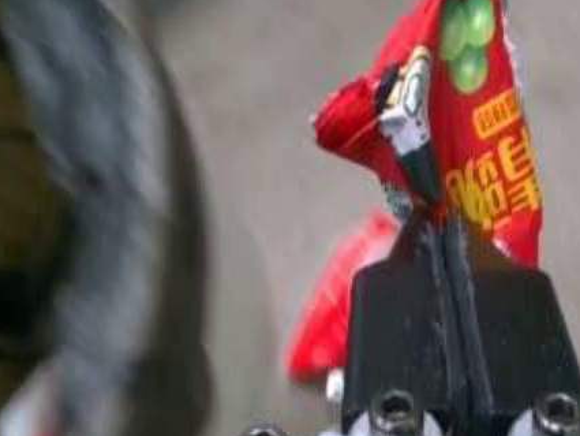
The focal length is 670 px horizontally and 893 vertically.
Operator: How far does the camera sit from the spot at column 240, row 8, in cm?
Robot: 100.2 centimeters
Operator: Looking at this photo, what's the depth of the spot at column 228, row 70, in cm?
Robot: 93.3 centimeters
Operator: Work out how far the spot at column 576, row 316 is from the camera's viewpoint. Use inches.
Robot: 22.4 inches
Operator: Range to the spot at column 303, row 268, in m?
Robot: 0.719 meters
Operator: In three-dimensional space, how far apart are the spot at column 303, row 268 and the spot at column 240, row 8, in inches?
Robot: 15.7 inches
